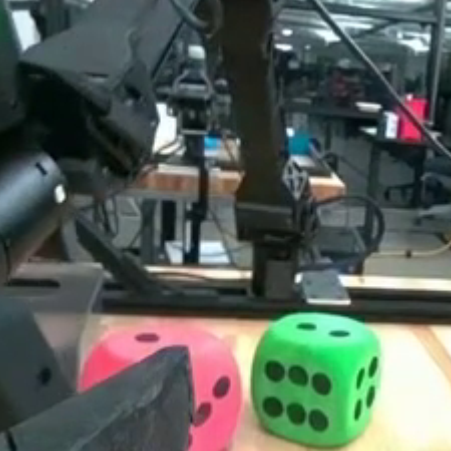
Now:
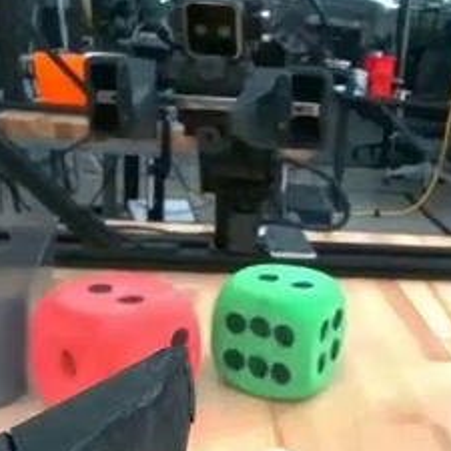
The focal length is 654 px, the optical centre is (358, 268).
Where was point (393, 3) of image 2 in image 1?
[423, 46]
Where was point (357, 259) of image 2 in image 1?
[391, 304]
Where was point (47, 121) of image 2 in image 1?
hidden
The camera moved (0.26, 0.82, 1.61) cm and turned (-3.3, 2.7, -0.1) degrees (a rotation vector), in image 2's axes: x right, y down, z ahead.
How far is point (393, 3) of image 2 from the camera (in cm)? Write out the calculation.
Same point in image 1: (423, 46)
Lens distortion: small
Corrected for the turn = (423, 46) rotated by (3.3, -2.7, 0.1) degrees = (393, 4)
Disparity in y = 4 - 3 = 1 px, too small to triangulate
Depth ≈ 454.7 cm
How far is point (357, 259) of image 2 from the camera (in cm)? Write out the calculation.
Same point in image 1: (391, 304)
Lens distortion: small
Corrected for the turn = (391, 304) rotated by (3.3, -2.7, 0.1) degrees = (360, 266)
Disparity in y = 266 - 259 = 7 px, too small to triangulate
Depth ≈ 76.2 cm
